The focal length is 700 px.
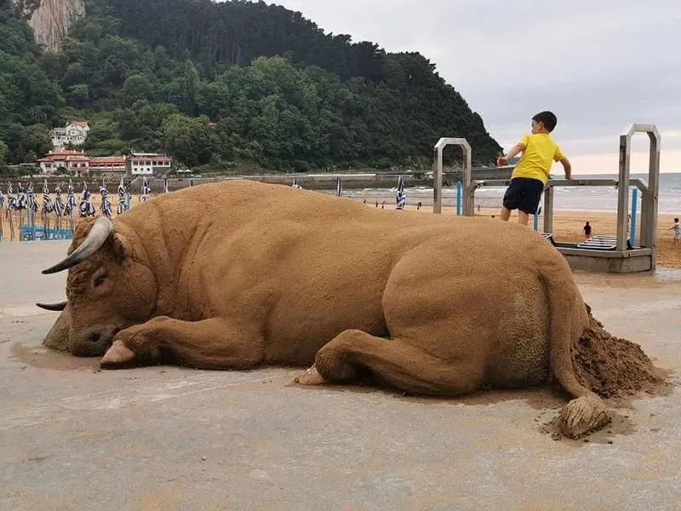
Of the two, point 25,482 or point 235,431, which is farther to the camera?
point 235,431

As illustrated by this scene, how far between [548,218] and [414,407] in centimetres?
980

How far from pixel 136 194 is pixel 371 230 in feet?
180

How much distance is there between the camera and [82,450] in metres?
3.56

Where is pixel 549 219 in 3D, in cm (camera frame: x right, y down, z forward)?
(398, -69, 1330)

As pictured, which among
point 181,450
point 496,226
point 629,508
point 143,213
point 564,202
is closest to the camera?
point 629,508

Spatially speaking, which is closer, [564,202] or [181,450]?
[181,450]

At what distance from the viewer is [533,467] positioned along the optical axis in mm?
3340

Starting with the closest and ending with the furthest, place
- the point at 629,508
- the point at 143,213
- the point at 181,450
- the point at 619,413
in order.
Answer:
the point at 629,508 → the point at 181,450 → the point at 619,413 → the point at 143,213

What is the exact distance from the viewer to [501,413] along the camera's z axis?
13.7 ft

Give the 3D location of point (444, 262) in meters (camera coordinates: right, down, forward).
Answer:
(0.69, 0.05, 4.60)

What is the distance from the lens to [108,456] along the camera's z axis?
3.47 m

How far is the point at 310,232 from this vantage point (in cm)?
554

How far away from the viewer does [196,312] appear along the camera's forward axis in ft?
18.7

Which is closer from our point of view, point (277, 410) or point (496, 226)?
point (277, 410)

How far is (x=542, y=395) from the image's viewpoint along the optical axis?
4516 millimetres

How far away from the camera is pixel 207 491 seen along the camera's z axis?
3.06 m

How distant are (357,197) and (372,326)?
127ft

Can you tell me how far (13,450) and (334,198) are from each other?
3263 millimetres

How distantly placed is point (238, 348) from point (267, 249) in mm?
796

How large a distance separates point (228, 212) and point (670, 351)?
3.93m

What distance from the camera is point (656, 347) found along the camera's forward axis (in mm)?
6008

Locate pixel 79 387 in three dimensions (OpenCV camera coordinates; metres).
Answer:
(-1.79, 0.90, 4.79)
